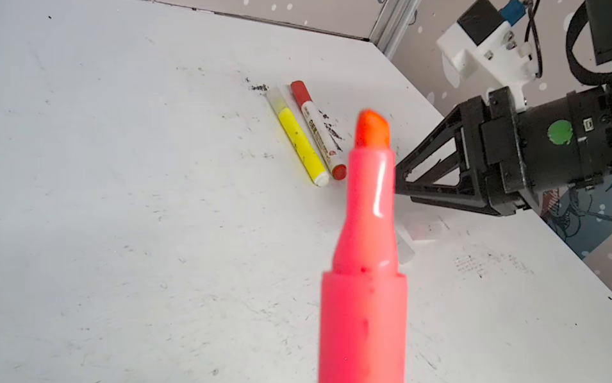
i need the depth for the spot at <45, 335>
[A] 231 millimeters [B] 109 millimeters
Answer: A
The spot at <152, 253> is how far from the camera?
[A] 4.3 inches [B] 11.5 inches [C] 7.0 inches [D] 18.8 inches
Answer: B
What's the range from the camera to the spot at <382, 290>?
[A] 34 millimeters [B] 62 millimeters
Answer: B
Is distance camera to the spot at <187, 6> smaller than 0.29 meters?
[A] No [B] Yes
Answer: A
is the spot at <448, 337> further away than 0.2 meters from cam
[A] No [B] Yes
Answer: B
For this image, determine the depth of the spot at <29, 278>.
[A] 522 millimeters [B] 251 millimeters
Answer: B
